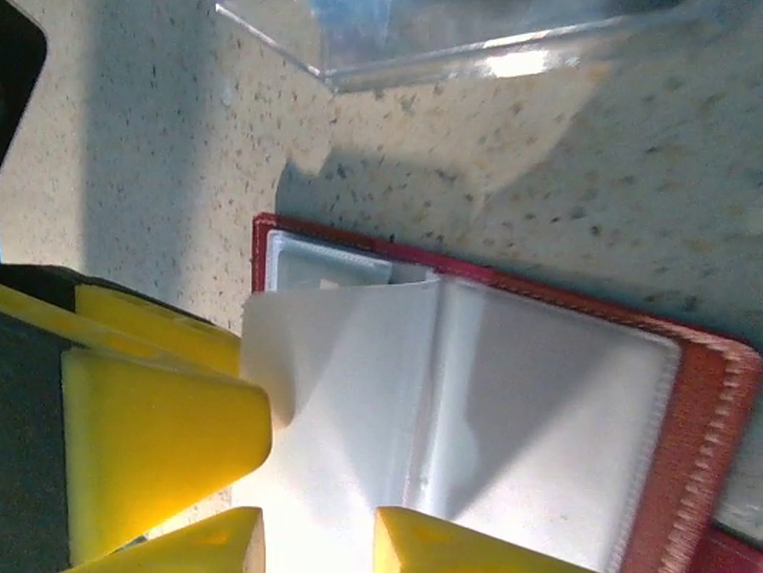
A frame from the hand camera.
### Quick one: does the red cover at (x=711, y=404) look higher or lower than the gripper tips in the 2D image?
Higher.

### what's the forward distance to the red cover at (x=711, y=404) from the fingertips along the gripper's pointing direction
About 2 centimeters.

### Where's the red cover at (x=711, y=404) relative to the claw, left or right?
Right.

